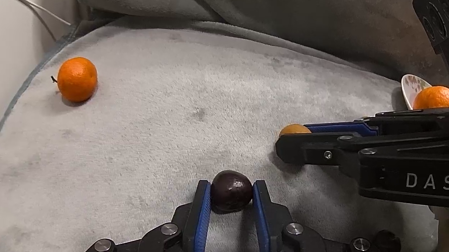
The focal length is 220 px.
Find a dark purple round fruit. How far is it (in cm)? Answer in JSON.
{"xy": [231, 188], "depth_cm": 11.4}
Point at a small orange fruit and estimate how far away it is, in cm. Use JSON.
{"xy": [77, 79], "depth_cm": 13.5}
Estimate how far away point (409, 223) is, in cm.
12.8
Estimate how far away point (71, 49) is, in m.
0.182
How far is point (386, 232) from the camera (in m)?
0.111
